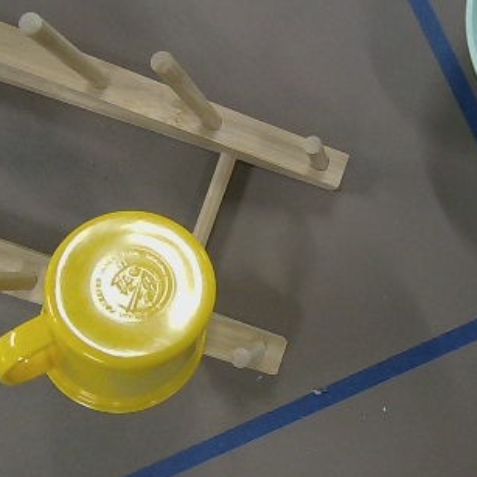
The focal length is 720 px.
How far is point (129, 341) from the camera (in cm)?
27.6
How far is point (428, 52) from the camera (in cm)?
39.2
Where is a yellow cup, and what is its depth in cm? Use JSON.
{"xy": [118, 331], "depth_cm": 27.6}
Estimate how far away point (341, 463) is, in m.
0.374
